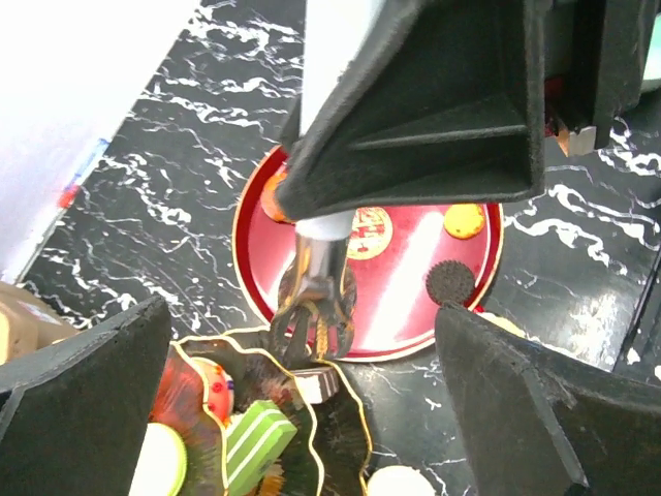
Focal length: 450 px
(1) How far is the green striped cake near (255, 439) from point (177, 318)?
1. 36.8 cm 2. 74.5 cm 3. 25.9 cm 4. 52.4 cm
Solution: 3
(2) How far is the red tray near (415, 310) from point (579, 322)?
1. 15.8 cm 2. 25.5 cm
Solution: 1
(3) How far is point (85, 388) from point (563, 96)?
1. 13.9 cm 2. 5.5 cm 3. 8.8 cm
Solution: 1
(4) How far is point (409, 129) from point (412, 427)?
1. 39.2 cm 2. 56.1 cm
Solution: 1
